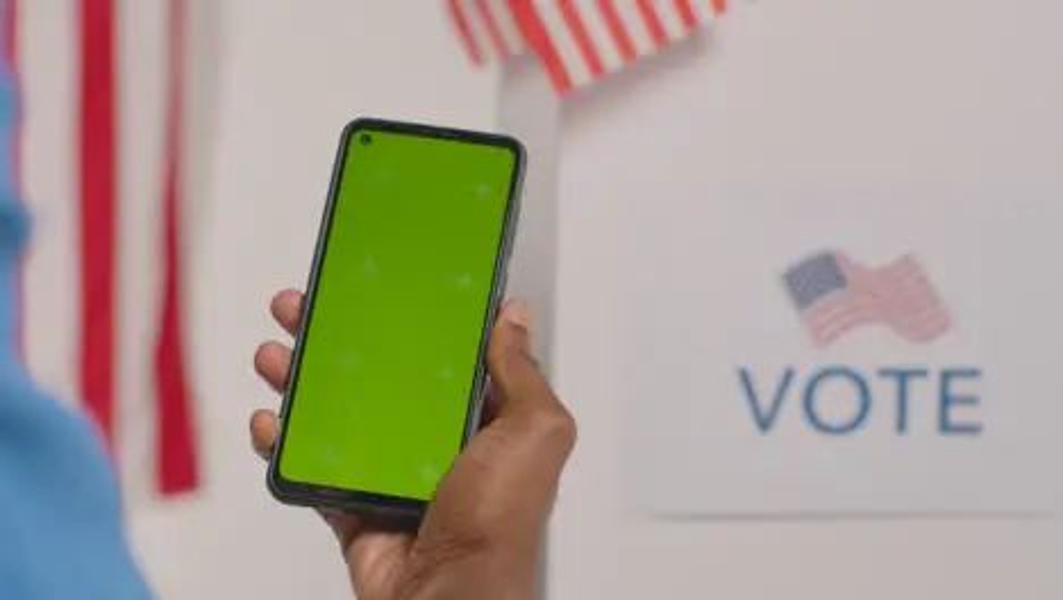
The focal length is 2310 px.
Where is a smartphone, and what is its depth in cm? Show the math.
Position in the image: (396, 314)
Endpoints: (346, 505), (446, 128)
Span in pixels = sqrt((446 - 346)^2 + (505 - 128)^2) = 390 px
Physical span ≈ 15.6 cm
Depth = focal length * physical span / span in pixels = 2310 * 15.6 / 390 = 92.4 cm
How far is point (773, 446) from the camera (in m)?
1.101
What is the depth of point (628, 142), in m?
1.078
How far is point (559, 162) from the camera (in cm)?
107.5
